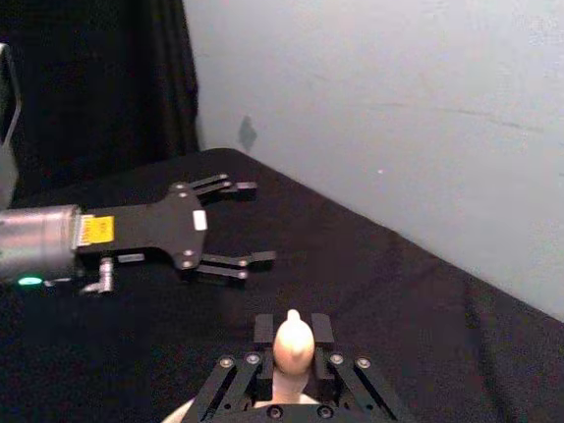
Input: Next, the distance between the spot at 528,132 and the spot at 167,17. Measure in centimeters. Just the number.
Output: 73.1
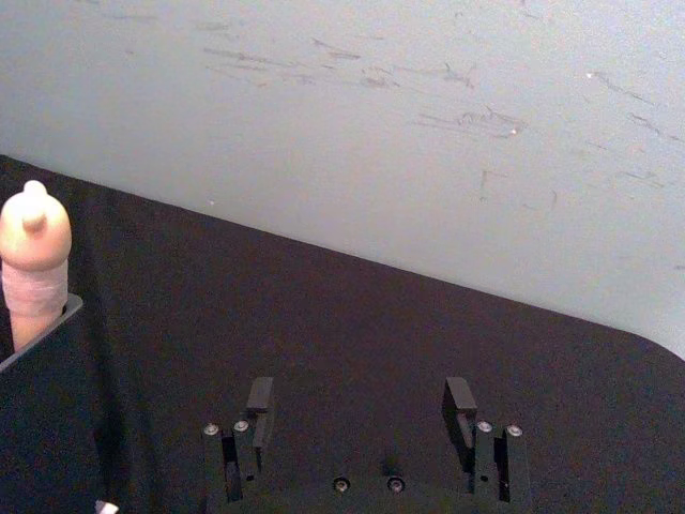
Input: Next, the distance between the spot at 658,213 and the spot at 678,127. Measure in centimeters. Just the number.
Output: 7.0
